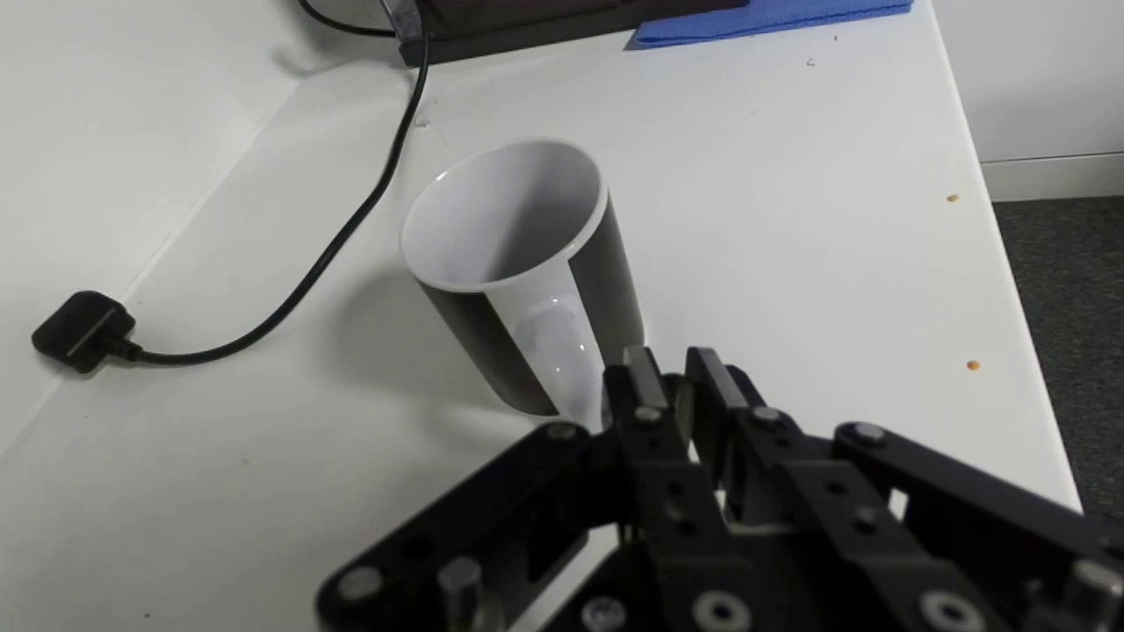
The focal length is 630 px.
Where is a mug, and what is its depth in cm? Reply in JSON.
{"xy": [509, 238], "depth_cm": 30.9}
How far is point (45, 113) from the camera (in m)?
0.44
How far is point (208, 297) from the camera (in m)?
0.45
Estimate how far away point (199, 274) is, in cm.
47.4
